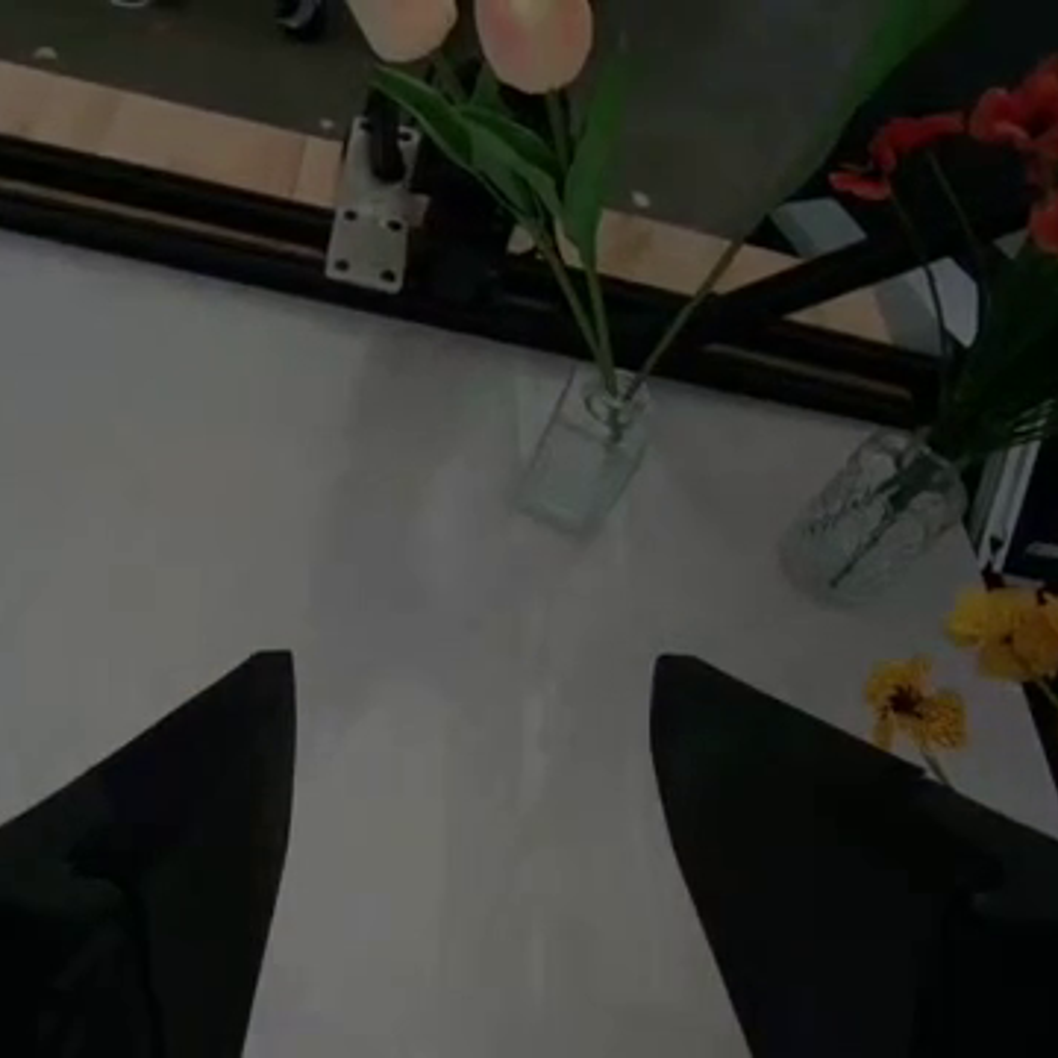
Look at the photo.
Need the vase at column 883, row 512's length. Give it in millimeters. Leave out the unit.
110
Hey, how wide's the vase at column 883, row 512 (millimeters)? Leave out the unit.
64
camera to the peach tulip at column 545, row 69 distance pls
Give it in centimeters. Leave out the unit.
28.9
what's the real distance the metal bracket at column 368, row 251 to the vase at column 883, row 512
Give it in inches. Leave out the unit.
13.7
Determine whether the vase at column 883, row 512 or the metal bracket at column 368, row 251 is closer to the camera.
vase
